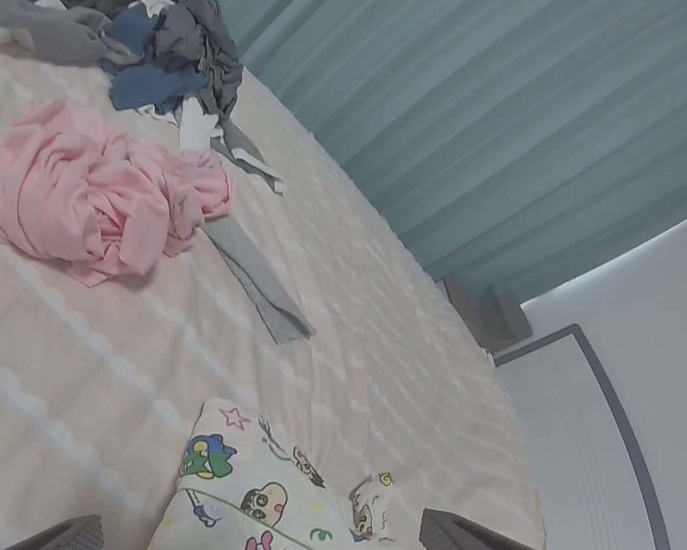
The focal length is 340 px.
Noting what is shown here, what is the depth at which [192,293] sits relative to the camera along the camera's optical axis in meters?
0.34

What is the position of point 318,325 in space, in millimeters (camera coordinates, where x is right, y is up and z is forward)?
(-36, -73, 503)

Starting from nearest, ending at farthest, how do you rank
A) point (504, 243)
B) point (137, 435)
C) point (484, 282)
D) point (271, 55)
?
1. point (137, 435)
2. point (271, 55)
3. point (504, 243)
4. point (484, 282)

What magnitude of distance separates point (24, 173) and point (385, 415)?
56.9 centimetres

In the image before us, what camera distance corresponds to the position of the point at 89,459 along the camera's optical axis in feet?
0.55

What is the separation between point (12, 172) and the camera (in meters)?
0.19

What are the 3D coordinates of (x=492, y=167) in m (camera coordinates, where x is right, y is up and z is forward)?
(0.639, 0.468, 1.449)

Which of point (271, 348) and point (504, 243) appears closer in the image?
point (271, 348)

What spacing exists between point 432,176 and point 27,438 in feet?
5.17

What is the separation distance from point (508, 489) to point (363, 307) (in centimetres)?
55.7

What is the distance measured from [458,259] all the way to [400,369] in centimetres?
118.6

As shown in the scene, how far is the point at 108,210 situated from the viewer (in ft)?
0.79

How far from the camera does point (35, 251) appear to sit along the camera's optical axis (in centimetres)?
20.8

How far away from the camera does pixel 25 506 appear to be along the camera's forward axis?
0.11 meters

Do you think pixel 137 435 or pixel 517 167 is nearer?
pixel 137 435

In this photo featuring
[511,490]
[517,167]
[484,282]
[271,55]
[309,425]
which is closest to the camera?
[309,425]

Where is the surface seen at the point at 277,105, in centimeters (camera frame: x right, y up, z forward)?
(-19.5, 57.4, 109.7)

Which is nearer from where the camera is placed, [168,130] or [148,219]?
[148,219]

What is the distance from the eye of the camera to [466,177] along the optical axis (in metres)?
1.48

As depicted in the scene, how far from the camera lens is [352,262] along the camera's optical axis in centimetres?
78.5

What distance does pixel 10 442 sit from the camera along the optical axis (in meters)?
0.13

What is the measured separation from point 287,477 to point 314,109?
4.759 feet

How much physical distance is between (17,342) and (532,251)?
193.0cm
